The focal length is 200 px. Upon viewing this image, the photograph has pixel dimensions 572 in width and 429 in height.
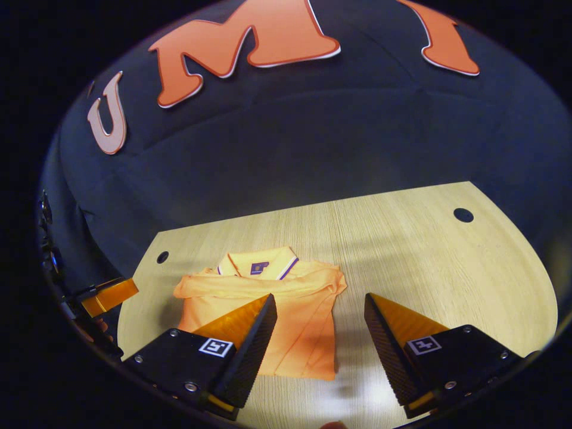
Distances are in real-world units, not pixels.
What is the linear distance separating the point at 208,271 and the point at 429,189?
22.58 inches

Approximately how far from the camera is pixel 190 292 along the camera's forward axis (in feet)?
1.09

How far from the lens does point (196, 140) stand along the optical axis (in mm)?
334

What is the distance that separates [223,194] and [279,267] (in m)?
0.25

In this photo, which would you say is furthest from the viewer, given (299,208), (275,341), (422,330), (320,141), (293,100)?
(299,208)

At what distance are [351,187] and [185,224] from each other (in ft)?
1.67

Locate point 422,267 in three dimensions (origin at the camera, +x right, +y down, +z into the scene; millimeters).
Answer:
(222, 101, 244)

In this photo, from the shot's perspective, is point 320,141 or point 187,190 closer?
point 320,141

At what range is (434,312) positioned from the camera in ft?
0.58

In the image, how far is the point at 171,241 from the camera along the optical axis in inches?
20.57

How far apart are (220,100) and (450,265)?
0.51 m

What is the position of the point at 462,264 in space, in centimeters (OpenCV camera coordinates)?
(29.7, 9.7, 21.2)

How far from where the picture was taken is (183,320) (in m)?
0.28

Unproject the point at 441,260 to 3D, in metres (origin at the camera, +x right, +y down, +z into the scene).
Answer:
(0.263, 0.089, 0.238)

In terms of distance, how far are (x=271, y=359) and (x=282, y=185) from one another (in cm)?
38.1

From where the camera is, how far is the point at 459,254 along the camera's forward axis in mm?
228

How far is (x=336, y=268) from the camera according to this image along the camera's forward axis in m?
0.29

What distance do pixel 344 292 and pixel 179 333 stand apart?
0.25 meters

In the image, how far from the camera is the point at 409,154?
1.069ft

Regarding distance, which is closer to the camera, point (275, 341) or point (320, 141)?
point (275, 341)

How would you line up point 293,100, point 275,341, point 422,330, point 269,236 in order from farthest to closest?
1. point 269,236
2. point 293,100
3. point 275,341
4. point 422,330

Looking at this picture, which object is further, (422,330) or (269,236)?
(269,236)

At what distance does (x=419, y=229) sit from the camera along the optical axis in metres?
0.31
